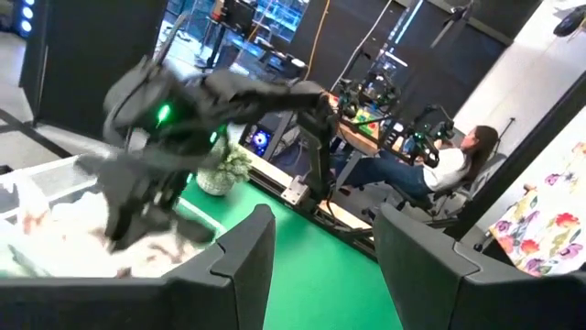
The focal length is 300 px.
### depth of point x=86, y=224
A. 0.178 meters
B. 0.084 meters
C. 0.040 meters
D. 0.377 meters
D.

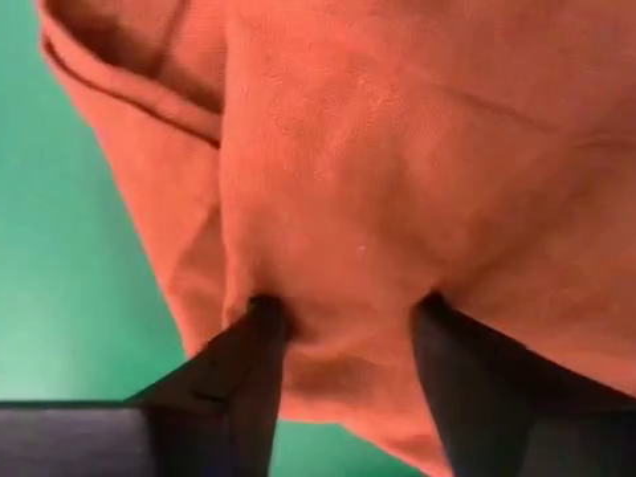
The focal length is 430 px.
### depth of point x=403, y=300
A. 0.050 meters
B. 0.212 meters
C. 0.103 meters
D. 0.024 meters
C.

